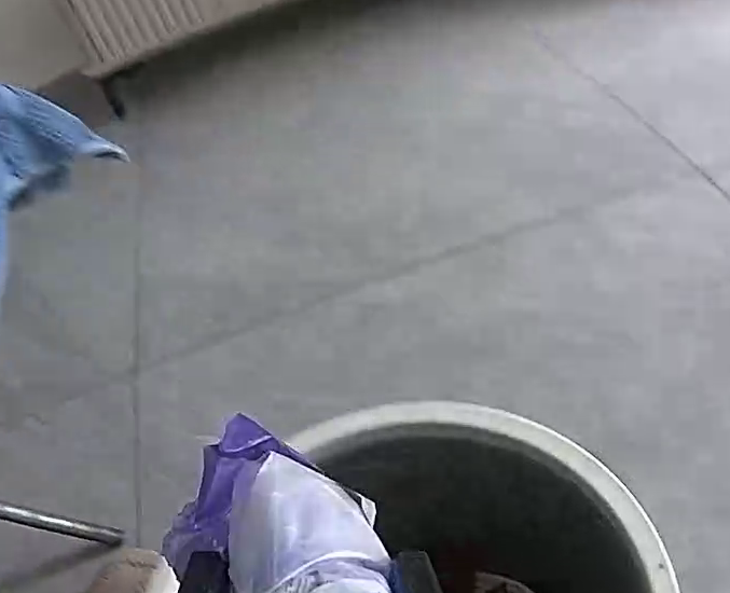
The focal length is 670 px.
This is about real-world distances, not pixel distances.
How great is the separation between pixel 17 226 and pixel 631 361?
3.628 feet

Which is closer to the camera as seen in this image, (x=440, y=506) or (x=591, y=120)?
(x=440, y=506)

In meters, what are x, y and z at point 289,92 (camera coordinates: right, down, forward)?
(-0.138, -0.398, 1.238)

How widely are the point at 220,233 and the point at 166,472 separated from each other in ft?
1.307

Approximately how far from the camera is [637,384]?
61.2cm

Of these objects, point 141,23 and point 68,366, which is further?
point 141,23

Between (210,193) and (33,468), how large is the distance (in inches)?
20.32

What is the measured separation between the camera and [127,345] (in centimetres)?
82.8

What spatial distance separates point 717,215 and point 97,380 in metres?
0.815

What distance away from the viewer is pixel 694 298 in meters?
0.672

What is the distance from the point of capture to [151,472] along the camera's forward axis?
2.194ft

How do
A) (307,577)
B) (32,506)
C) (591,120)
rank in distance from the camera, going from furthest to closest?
(591,120) → (32,506) → (307,577)

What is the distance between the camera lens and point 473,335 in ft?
2.303

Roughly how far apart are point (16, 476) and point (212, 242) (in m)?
0.425

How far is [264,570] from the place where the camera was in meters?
0.094

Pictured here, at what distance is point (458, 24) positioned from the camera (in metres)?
1.296

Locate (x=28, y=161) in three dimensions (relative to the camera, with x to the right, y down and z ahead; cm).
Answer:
(-23.0, -10.2, 41.7)

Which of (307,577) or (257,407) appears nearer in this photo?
(307,577)

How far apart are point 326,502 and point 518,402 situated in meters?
0.547

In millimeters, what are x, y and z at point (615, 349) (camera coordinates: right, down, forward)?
(257, 48, 647)

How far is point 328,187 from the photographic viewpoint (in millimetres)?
967

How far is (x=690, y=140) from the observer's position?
872 mm

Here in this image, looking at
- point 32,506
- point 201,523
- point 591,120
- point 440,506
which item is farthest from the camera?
point 591,120
